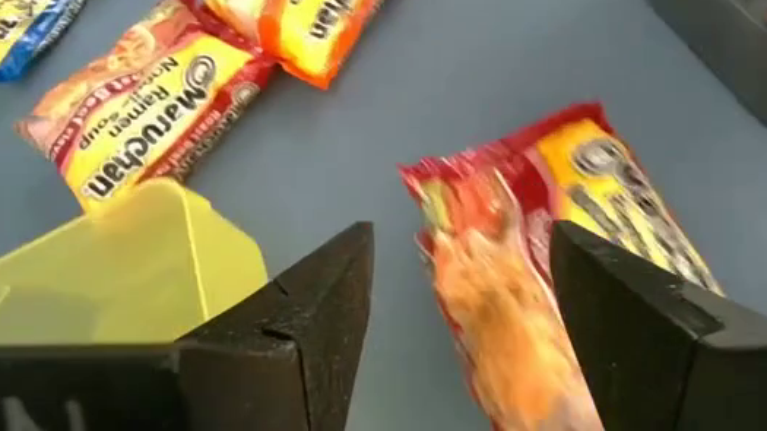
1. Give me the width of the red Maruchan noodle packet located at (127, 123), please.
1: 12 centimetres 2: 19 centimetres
1
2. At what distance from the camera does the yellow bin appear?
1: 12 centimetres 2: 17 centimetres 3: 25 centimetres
3
